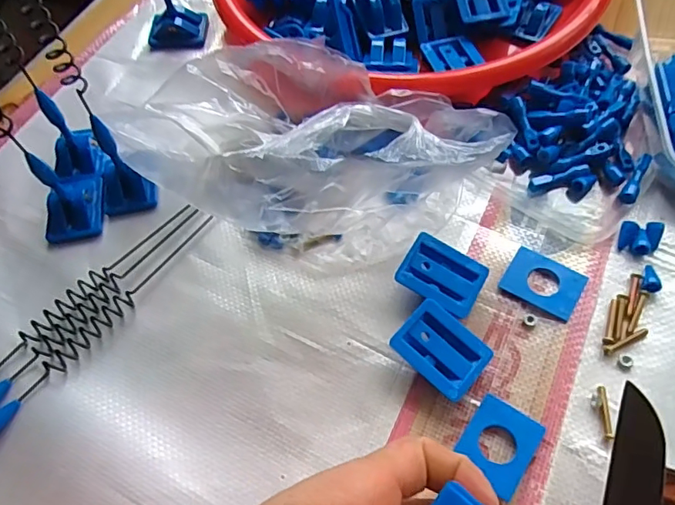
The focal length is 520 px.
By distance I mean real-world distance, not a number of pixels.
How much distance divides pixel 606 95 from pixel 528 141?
2.82 inches

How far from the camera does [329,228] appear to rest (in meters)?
0.288

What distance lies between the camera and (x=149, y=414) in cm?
26.8

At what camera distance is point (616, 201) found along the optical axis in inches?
12.48

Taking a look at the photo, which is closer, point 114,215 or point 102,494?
point 102,494

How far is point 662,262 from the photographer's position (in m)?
0.296

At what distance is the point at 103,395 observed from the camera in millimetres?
277

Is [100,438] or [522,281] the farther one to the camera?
[522,281]

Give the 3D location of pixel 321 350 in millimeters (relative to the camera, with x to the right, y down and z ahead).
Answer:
(-9, 54, 283)

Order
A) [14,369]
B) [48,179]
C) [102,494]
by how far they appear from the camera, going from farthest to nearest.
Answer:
1. [48,179]
2. [14,369]
3. [102,494]

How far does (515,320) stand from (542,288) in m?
0.027

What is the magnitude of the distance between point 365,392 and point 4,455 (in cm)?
18.7

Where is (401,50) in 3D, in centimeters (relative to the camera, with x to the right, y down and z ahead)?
(4.4, -14.0, 35.8)

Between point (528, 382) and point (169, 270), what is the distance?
0.213 metres

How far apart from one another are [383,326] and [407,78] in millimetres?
167

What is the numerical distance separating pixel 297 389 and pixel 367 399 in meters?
0.037

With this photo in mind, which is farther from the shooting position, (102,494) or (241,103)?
(241,103)

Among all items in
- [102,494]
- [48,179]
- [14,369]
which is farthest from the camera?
[48,179]

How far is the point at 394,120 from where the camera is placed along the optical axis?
290mm

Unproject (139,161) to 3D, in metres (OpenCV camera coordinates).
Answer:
(-0.123, -0.057, 0.323)

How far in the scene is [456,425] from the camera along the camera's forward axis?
0.260 m

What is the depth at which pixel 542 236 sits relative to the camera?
12.23 inches

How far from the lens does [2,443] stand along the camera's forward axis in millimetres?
268
